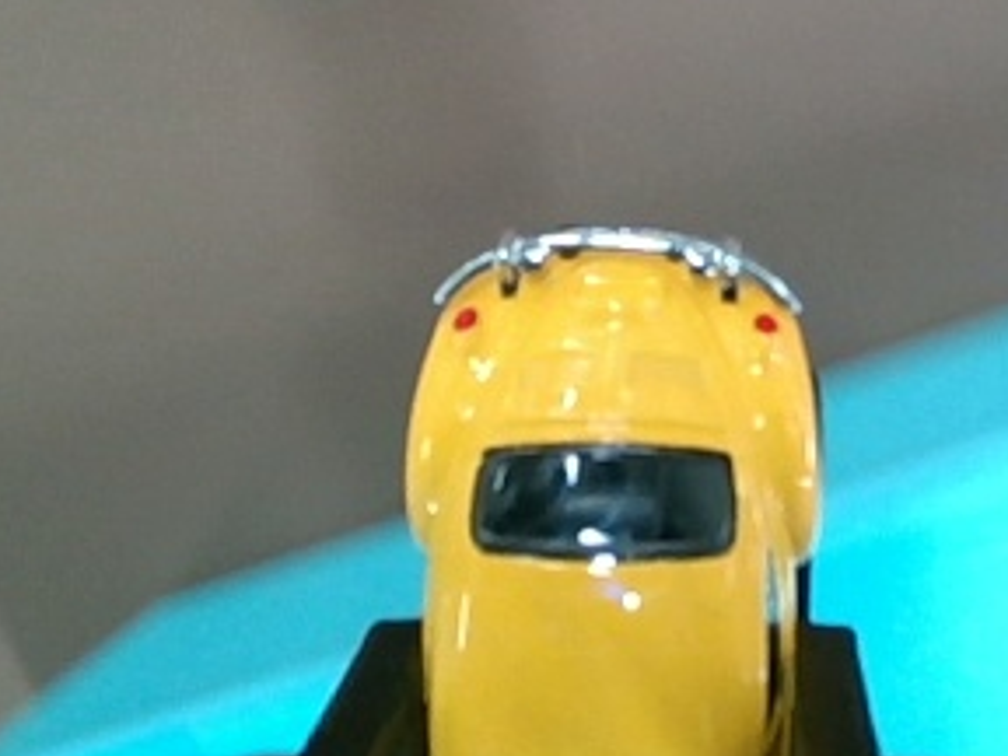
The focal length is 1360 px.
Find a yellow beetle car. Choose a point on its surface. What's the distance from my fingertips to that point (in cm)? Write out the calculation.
Where the fingertips would meet: at (619, 705), depth ≈ 16.4 cm
Yellow beetle car: at (610, 453), depth ≈ 13.7 cm
Forward = object depth - fingertip depth = 13.7 - 16.4 = -2.7 cm
Right of the fingertips ≈ 0.1 cm
Down from the fingertips ≈ -3.5 cm
Distance = √(forward² + right² + down²) = √((-2.7)² + 0.1² + (-3.5)²) = 4.4 cm
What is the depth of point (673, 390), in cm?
14.0
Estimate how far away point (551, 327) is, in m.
0.143
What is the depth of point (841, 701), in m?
0.138
